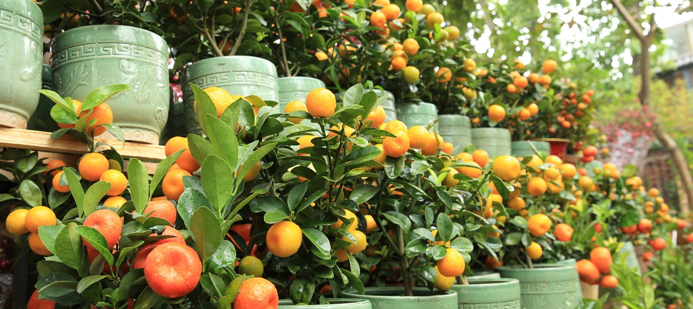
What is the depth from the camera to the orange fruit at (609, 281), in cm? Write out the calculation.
Edges: (599, 282), (618, 282)
Physical size parallel to the image plane ~ 4.9 cm
Size in pixels = 618 - 599 = 19 px
Focal length ~ 410 px
Distance from the camera = focal length * physical size / size in pixels = 410 * 4.9 / 19 = 105.7 cm
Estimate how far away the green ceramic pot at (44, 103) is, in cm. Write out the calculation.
Edges: (49, 65), (32, 130)
Physical size parallel to the image plane ~ 11.5 cm
Size in pixels = sqrt((49 - 32)**2 + (130 - 65)**2) = 67 px
Distance from the camera = focal length * physical size / size in pixels = 410 * 11.5 / 67 = 70.4 cm
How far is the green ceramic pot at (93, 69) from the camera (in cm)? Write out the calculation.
Edges: (126, 26), (126, 140)
Physical size parallel to the image plane ~ 17.0 cm
Size in pixels = 140 - 26 = 114 px
Distance from the camera = focal length * physical size / size in pixels = 410 * 17.0 / 114 = 61.1 cm
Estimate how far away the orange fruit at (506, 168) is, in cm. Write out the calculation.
Edges: (492, 168), (520, 168)
Physical size parallel to the image plane ~ 4.5 cm
Size in pixels = 520 - 492 = 28 px
Distance from the camera = focal length * physical size / size in pixels = 410 * 4.5 / 28 = 65.9 cm
